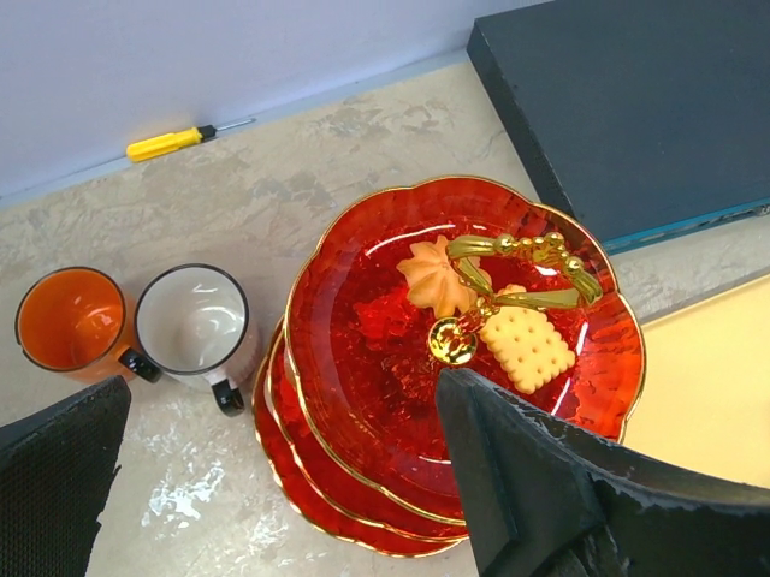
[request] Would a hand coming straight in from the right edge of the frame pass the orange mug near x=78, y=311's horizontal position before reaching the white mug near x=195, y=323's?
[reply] no
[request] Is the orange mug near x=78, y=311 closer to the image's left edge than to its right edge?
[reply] yes
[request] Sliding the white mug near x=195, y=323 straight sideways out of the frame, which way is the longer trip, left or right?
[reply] right
